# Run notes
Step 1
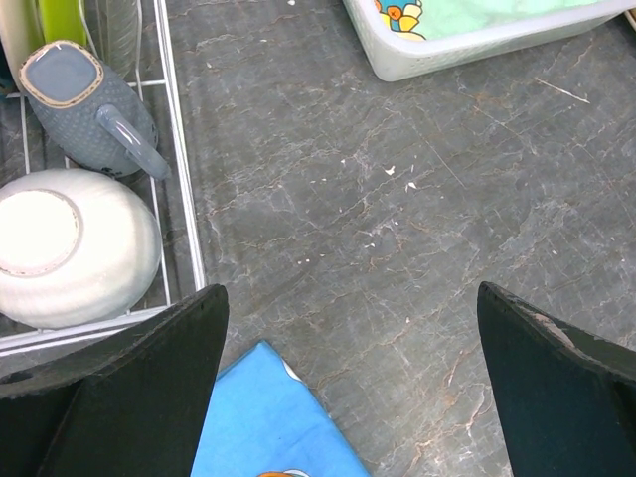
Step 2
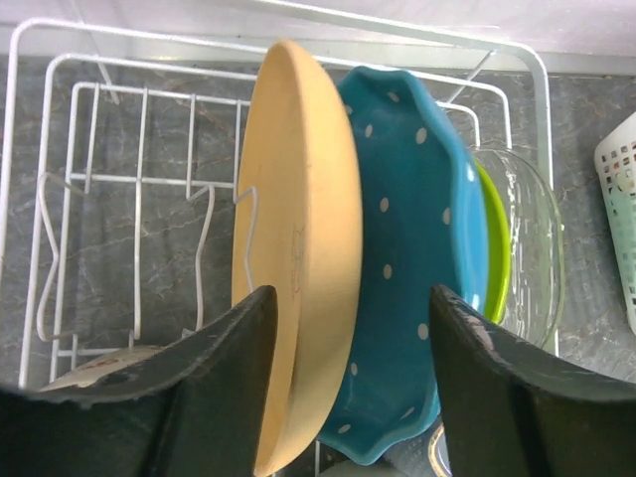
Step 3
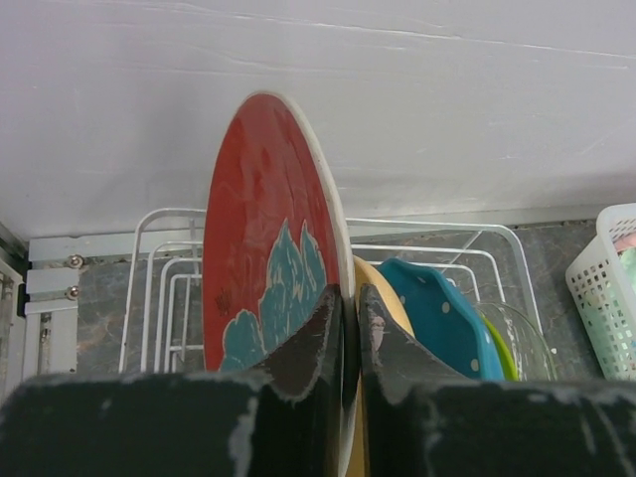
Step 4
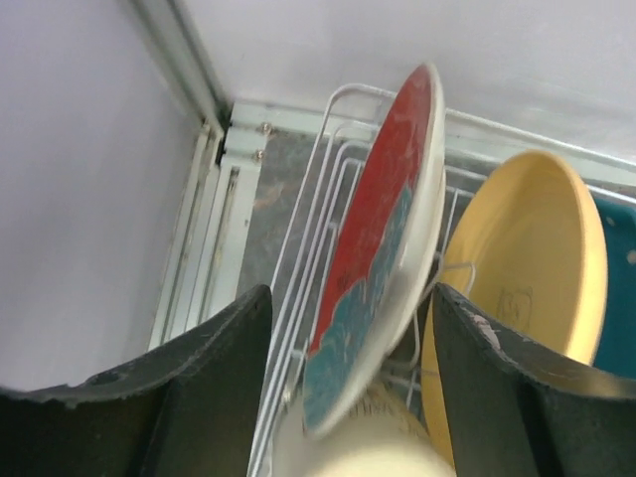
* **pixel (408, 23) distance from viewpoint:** 294mm.
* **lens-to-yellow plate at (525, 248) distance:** 259mm.
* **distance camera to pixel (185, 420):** 74mm.
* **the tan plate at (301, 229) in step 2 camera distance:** 130mm.
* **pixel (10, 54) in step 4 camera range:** 206mm.
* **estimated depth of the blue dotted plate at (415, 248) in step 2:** 165mm.
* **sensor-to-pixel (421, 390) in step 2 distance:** 161mm.
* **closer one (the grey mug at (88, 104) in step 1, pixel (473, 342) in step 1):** The grey mug at (88, 104) in step 1.
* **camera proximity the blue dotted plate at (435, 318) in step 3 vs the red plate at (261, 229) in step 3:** The red plate.
